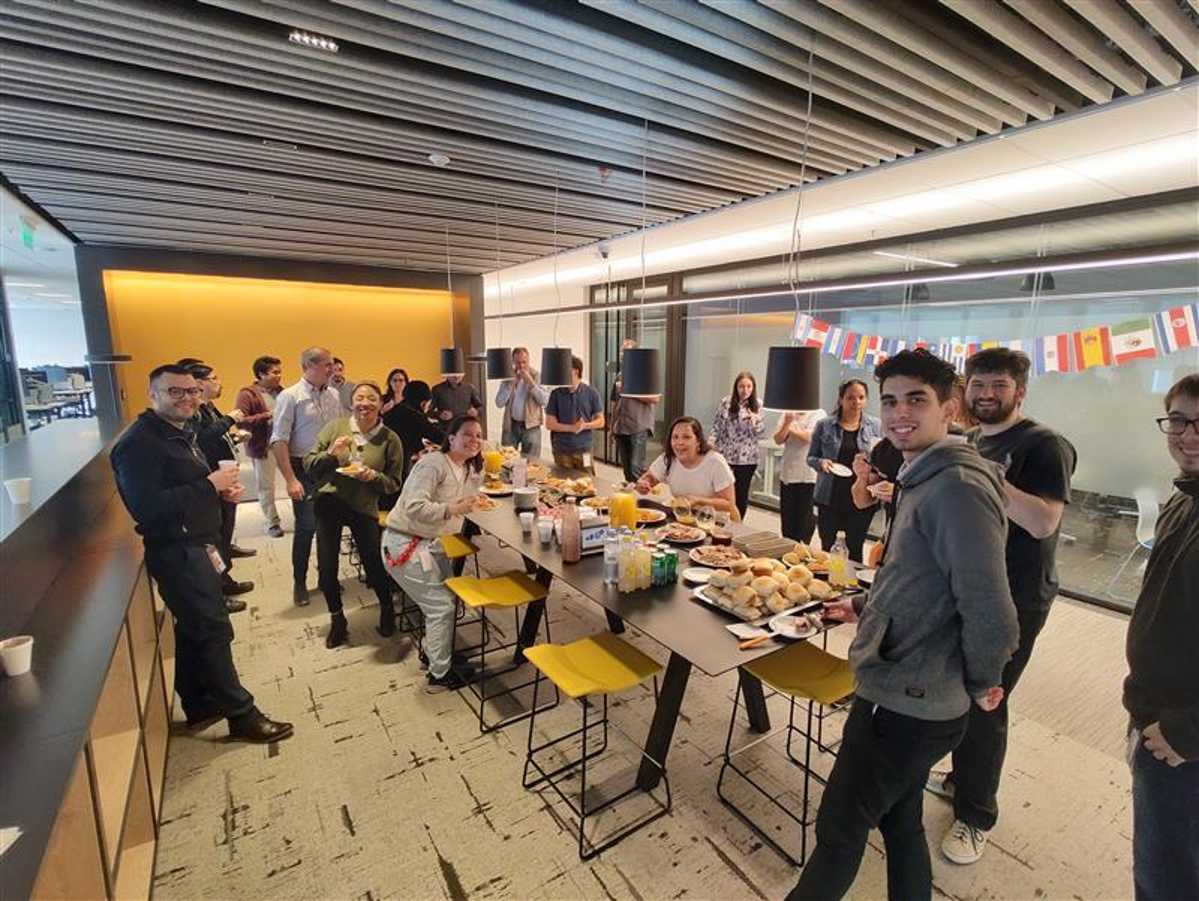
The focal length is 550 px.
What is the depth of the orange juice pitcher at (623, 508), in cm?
304.8
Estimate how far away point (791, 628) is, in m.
2.066
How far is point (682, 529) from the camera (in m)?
2.974
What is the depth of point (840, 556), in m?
2.422
